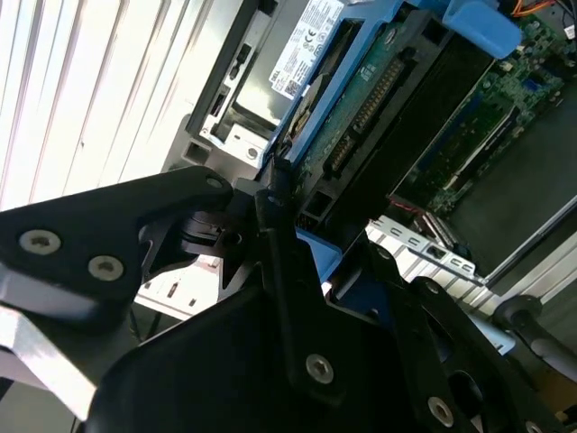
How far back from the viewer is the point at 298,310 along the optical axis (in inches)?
3.06

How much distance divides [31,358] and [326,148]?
0.339 feet

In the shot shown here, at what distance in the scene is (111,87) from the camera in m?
0.434

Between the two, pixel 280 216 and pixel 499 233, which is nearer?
pixel 280 216

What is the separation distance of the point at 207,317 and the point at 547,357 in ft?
2.214

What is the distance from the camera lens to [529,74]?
412mm

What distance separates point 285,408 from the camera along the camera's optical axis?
63mm

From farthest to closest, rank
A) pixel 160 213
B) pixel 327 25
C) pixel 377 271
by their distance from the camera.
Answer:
pixel 327 25 > pixel 377 271 > pixel 160 213

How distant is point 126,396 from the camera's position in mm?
55

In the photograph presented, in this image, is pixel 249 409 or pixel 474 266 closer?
pixel 249 409

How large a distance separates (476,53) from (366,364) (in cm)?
9.2

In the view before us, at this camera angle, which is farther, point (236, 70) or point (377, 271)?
point (236, 70)

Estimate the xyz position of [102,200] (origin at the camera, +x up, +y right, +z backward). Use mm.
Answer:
(3, -44, -85)

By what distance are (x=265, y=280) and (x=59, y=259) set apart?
4.4 centimetres

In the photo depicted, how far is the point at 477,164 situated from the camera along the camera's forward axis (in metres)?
0.465

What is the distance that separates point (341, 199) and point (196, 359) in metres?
0.078

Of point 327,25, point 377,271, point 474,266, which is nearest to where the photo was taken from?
point 377,271

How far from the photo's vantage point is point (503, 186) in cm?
43.3

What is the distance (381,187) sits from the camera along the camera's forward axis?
123mm

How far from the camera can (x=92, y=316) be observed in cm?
6.5

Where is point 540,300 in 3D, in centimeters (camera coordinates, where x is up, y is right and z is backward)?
(-15.2, 44.4, -61.8)

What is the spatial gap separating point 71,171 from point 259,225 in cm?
48.4

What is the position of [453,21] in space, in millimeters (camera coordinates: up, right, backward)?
(52, 45, -96)
